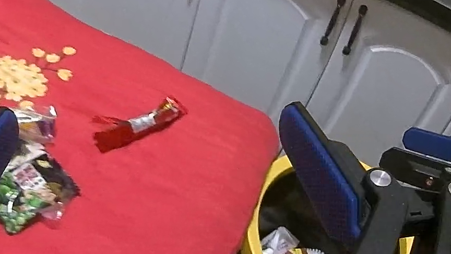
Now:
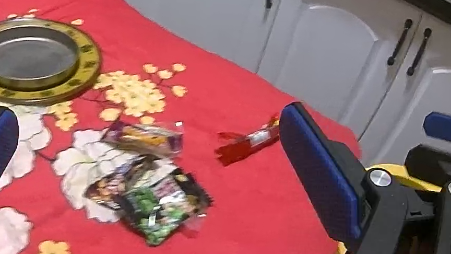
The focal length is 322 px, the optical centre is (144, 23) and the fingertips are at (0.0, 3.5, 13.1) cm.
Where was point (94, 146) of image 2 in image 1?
out of view
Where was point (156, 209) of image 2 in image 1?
[15, 196]
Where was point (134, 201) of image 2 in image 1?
out of view
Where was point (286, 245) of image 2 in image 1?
[167, 242]
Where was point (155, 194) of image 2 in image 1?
[15, 179]
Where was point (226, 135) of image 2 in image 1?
[101, 119]
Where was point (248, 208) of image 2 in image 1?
[124, 198]
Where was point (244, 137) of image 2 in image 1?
[124, 122]
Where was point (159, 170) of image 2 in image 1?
[28, 155]
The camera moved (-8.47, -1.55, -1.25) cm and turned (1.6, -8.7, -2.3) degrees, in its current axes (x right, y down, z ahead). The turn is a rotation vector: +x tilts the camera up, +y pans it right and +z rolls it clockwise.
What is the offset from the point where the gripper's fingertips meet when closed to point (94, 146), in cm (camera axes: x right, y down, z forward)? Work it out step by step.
In image 1: out of view, so can't triangulate
Depth by eye ≈ 30.3 cm
Right of the camera ≈ -5.1 cm
Down from the camera ≈ 12.3 cm
Offset = (right, down, depth) - fingertips = (-5.1, 12.3, 30.3) - (0.0, 3.5, 13.1) = (-5.1, 8.8, 17.2) cm
Between the fingers? no
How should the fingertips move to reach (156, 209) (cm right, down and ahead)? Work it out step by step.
In image 1: (15, 196)
Lens distortion: too large to triangulate
Depth by eye ≈ 23.7 cm
Right of the camera ≈ 1.0 cm
Down from the camera ≈ 15.6 cm
Offset = (right, down, depth) - fingertips = (1.0, 15.6, 23.7) - (0.0, 3.5, 13.1) = (1.0, 12.1, 10.6) cm
Between the fingers? no
